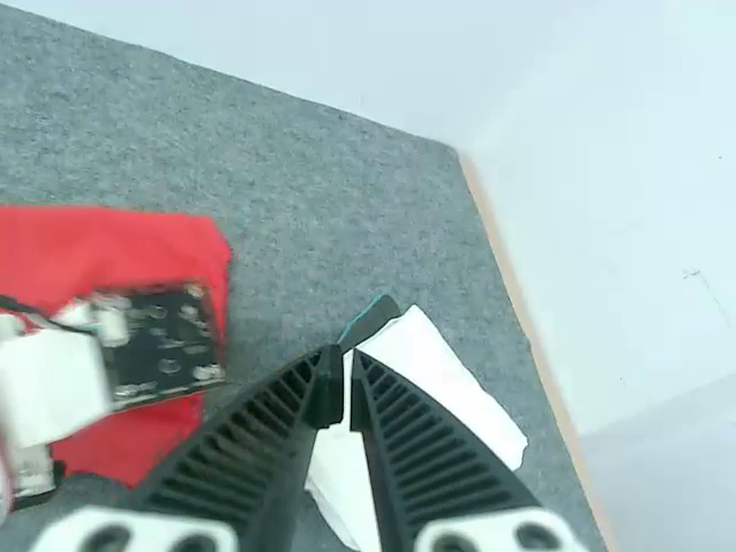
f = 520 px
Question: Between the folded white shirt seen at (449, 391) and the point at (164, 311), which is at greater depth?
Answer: the folded white shirt seen at (449, 391)

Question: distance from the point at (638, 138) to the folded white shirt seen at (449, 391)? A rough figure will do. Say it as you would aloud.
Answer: thirteen inches

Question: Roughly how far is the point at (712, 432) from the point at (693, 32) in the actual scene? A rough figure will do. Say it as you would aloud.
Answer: fourteen inches

